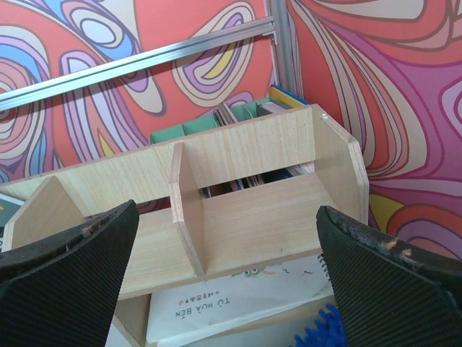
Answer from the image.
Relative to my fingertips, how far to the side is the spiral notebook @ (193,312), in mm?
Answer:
left 54mm
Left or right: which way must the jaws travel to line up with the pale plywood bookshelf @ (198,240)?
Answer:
left
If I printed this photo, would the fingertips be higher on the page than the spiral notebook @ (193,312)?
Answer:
yes
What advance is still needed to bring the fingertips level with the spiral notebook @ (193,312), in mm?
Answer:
32mm
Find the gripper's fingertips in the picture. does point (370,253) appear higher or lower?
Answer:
lower
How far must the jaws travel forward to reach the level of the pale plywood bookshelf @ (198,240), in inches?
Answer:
2.9in
